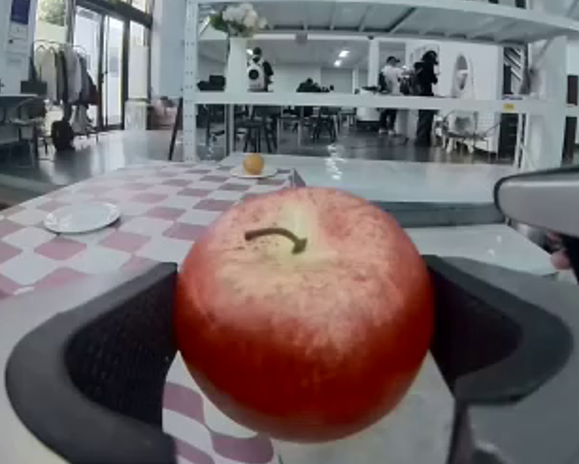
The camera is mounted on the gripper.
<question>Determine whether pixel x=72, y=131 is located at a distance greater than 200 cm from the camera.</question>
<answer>yes</answer>
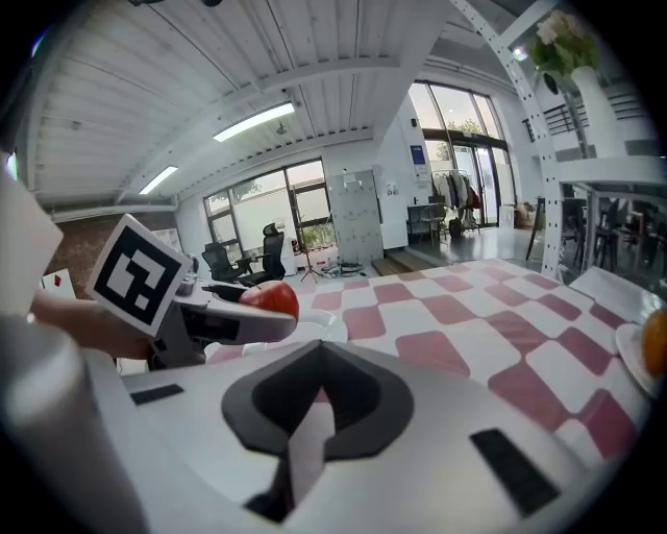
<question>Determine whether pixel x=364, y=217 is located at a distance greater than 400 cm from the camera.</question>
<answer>no</answer>
